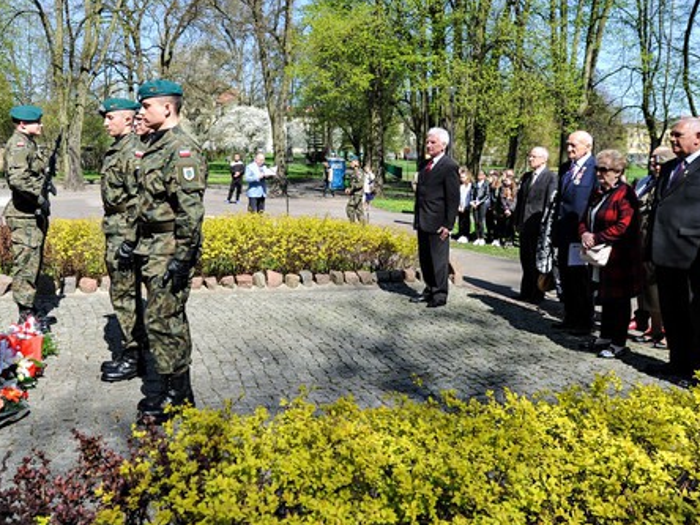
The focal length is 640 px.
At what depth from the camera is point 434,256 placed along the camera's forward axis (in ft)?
29.2

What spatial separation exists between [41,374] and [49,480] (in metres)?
3.59

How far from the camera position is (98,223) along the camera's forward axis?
1024 cm

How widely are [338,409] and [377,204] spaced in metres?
23.5

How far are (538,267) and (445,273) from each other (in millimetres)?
1258

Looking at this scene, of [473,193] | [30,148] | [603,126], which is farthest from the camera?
[603,126]

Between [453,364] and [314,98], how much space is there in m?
27.2

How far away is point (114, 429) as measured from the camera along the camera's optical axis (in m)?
4.57

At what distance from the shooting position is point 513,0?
24.6 metres

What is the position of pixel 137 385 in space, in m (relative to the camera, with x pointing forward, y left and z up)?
(5.53, 1.86, -1.07)

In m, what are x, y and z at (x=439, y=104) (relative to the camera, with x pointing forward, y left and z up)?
(26.24, -3.59, 6.45)

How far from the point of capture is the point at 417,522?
7.87 ft

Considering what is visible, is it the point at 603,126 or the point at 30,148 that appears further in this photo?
the point at 603,126

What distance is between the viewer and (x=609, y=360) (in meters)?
6.86

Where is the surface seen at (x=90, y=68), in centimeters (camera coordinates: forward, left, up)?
(2770, 1159, 866)

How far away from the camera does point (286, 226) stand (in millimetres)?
10434

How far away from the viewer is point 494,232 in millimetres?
17246

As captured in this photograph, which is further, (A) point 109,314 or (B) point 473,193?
(B) point 473,193

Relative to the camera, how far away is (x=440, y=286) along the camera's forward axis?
904cm

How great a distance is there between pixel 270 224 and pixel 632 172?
6001cm

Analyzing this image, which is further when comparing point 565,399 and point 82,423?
point 82,423

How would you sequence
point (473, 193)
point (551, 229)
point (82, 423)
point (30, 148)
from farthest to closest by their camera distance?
point (473, 193)
point (551, 229)
point (30, 148)
point (82, 423)

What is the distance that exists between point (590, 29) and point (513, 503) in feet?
88.3
